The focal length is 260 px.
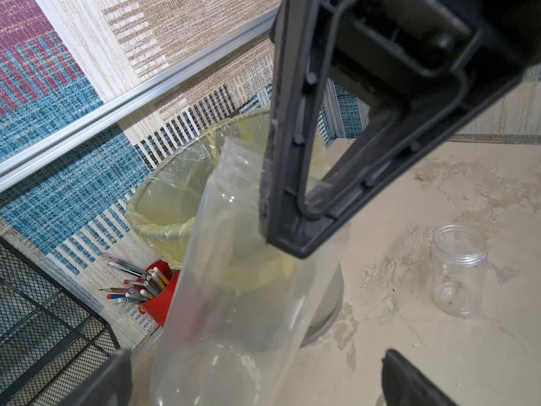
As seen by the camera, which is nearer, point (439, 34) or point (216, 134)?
point (439, 34)

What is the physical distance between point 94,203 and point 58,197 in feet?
0.168

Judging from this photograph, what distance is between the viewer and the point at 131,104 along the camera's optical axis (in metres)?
0.434

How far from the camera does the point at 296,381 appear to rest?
0.377m

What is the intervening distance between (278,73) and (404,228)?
0.475 meters

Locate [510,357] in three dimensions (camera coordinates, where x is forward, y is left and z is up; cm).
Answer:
(32.0, -27.9, -16.8)

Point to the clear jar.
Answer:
[242,308]

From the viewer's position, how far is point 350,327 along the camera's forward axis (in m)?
0.401

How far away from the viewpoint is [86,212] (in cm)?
44.5

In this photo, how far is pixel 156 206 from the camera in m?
0.356

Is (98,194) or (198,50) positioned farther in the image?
(198,50)

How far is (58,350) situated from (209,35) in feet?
2.065

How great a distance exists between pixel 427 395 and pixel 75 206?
52.2 centimetres

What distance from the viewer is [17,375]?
418 mm

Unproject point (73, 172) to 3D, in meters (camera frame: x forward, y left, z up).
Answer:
(0.417, 0.330, 0.049)

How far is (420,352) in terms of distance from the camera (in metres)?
0.351

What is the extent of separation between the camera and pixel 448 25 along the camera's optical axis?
6.8 cm

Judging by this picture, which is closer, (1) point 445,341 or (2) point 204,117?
(1) point 445,341
